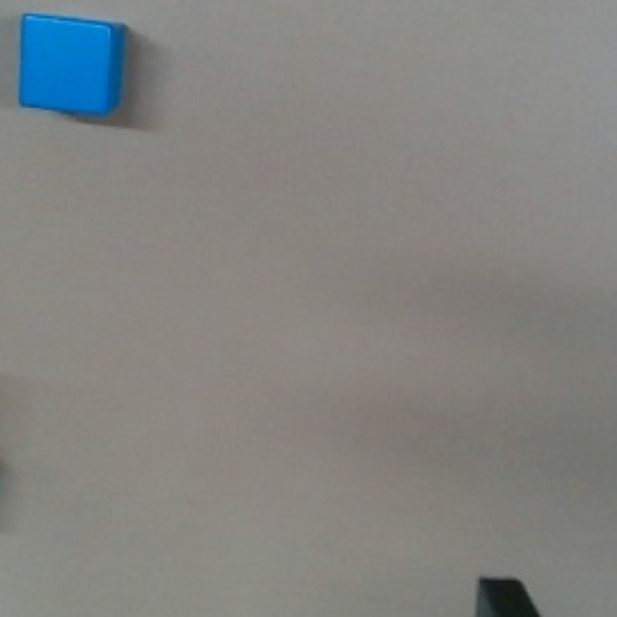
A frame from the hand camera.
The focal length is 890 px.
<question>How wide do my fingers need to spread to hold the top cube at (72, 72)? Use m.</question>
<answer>Maybe 0.052 m.</answer>
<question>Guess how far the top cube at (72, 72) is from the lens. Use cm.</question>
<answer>The depth is 48.0 cm.</answer>
